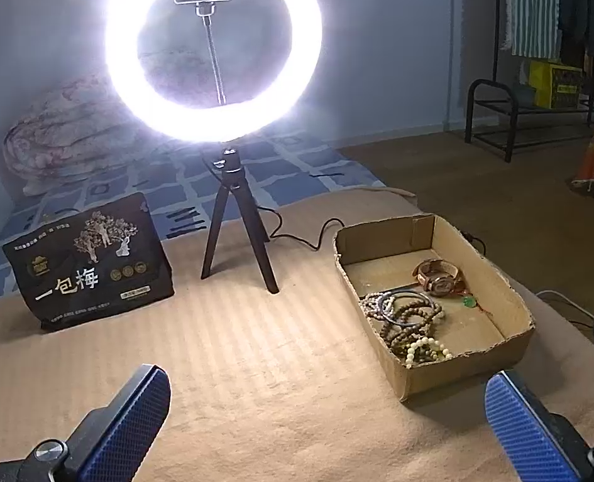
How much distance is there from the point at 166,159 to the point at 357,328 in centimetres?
89.6

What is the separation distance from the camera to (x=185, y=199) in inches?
34.87

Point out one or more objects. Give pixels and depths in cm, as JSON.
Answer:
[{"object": "small tripod", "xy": [232, 172], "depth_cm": 51.8}, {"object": "brown strap watch", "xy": [439, 273], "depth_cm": 52.8}, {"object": "shallow cardboard box", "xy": [515, 305], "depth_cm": 39.6}, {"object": "black printed bag", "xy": [90, 267], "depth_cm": 51.3}]

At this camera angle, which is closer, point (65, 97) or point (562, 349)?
point (562, 349)

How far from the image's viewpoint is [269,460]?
32.9 cm

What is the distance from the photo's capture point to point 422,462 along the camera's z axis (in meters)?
0.308

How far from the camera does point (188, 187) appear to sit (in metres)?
0.938

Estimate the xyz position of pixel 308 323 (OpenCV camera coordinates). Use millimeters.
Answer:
(14, 105, 487)

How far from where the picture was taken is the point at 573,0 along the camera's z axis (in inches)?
56.73

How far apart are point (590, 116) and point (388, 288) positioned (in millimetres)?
3016

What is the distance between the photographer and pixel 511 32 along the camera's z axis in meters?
1.531

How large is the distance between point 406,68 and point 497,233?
3.869ft

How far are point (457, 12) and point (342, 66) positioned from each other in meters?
0.818

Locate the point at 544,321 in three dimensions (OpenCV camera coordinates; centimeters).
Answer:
(33.5, 10.6, 44.2)

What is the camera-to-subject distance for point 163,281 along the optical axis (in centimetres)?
54.9

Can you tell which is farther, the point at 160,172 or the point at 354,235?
the point at 160,172

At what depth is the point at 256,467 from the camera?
0.323 metres

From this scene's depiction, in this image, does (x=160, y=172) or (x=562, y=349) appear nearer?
(x=562, y=349)
